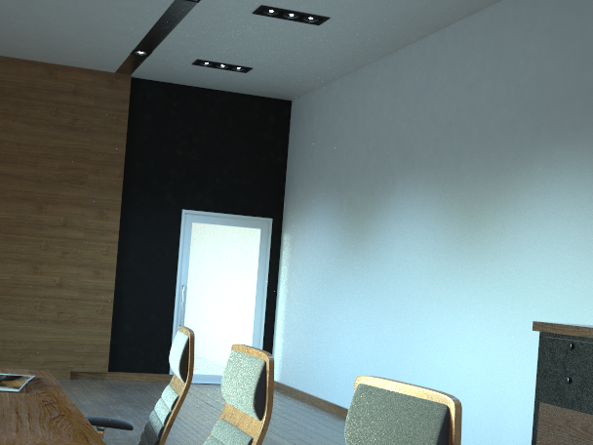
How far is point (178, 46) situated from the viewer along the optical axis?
9.05 metres

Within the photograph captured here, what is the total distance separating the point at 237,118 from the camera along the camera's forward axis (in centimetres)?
1107

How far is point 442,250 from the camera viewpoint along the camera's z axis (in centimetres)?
753

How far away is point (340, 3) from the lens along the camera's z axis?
7.39 m

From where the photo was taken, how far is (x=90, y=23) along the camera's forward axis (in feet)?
27.6

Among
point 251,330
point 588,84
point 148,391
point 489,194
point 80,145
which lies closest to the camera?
point 588,84

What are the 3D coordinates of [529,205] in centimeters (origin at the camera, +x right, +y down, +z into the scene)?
(170, -12, 648)

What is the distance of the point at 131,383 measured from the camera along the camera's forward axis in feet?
33.5

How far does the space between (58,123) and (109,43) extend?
152cm

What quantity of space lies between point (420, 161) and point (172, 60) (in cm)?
325

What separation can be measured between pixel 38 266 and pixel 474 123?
5.40 meters

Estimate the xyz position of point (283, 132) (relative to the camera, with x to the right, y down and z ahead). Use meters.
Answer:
(-0.18, -1.16, 11.29)

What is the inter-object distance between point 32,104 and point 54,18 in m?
1.98

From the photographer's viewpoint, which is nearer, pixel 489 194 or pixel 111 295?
pixel 489 194

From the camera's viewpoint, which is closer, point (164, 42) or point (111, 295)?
point (164, 42)

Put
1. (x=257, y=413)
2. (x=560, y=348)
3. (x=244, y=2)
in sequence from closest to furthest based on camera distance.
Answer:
(x=257, y=413)
(x=560, y=348)
(x=244, y=2)

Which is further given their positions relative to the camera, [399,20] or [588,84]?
[399,20]

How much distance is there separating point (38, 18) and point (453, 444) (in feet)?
24.5

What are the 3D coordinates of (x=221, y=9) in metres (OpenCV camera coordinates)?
(-0.67, -1.88, 7.73)

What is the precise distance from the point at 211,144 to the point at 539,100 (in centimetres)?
527

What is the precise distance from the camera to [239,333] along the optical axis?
1099 cm

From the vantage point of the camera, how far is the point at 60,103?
1016 cm

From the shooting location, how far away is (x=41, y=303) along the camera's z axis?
9967 mm
